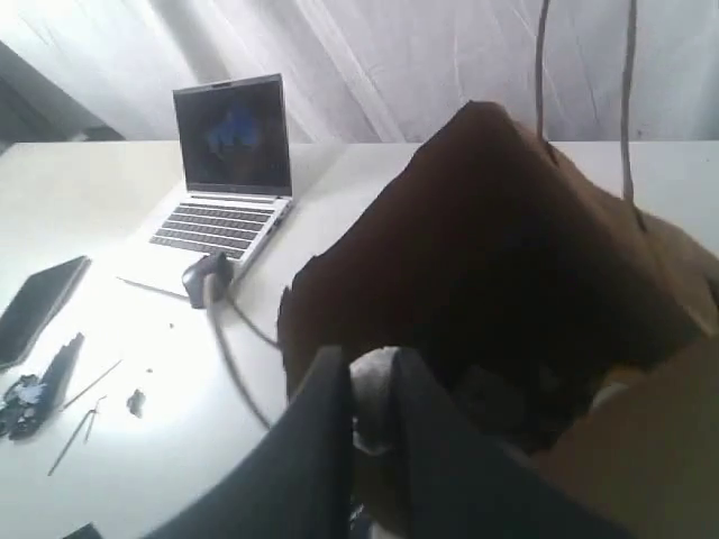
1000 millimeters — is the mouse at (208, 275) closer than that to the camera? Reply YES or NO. YES
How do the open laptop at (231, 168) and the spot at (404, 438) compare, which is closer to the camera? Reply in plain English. The nearer to the camera, of the open laptop at (231, 168) and the spot at (404, 438), is the spot at (404, 438).
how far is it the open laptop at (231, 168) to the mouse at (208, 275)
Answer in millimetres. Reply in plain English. The distance from the open laptop at (231, 168) to the mouse at (208, 275) is 228 millimeters.
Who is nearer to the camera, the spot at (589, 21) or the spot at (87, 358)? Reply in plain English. In the comparison between the spot at (589, 21) and the spot at (87, 358), the closer to the camera is the spot at (589, 21).
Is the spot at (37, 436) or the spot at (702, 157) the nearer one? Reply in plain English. Of the spot at (37, 436) and the spot at (702, 157), the camera is closer to the spot at (702, 157).
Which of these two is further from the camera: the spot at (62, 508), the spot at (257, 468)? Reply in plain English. Of the spot at (62, 508) and the spot at (257, 468), the one with the larger depth is the spot at (62, 508).
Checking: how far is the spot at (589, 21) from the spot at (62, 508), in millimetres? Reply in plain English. The direct distance between the spot at (589, 21) and the spot at (62, 508) works out to 839 millimeters.
